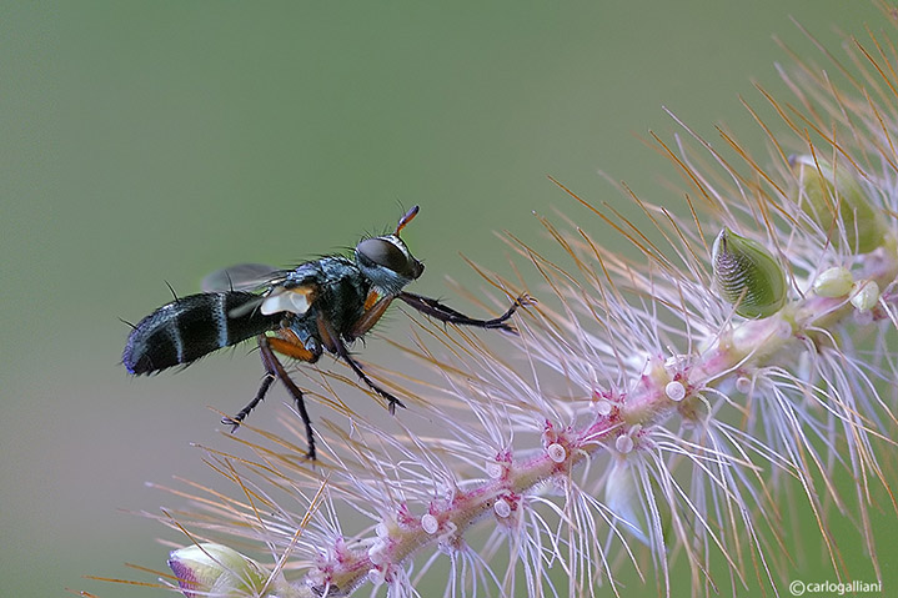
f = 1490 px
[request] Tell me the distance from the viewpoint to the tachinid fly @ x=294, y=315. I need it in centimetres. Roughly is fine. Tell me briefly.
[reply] 4 centimetres.
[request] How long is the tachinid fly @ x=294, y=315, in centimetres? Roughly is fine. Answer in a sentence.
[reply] I'd say 1 centimetre.
